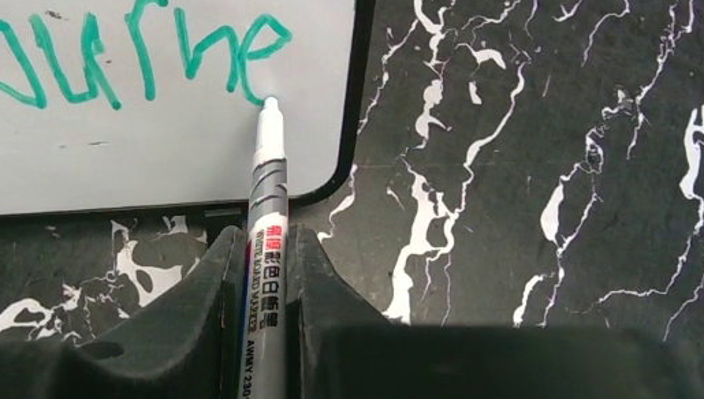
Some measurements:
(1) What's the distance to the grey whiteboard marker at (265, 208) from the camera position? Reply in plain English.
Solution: The grey whiteboard marker at (265, 208) lies at roughly 5.8 in from the camera.
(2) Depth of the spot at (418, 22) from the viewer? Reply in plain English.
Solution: From the viewpoint of this photo, the spot at (418, 22) is 10.9 in away.
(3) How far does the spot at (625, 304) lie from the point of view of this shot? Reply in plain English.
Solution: The spot at (625, 304) appears at a camera distance of 10.6 in.
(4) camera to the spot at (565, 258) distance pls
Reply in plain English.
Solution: The camera sees the spot at (565, 258) at a depth of 10.6 in.
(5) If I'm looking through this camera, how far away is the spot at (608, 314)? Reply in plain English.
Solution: The spot at (608, 314) is at a depth of 10.6 in.
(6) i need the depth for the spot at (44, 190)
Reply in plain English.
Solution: The estimated depth of the spot at (44, 190) from the camera is 7.6 in.
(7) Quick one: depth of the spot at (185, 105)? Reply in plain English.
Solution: The camera is separated from the spot at (185, 105) by 7.0 in.
